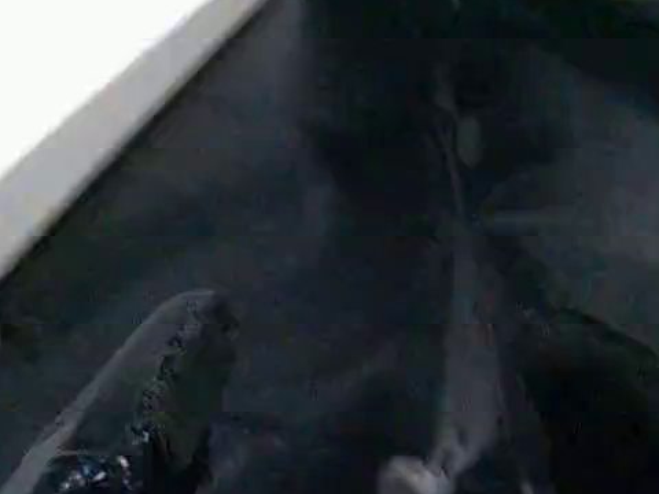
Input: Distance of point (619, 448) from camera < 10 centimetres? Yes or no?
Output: Yes.
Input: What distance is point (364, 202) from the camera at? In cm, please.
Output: It's about 26.5 centimetres away.
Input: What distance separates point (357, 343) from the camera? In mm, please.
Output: 203 millimetres from the camera.
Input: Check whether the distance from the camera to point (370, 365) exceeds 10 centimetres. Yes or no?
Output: Yes.
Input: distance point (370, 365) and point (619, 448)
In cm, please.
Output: The distance is about 12.7 centimetres.
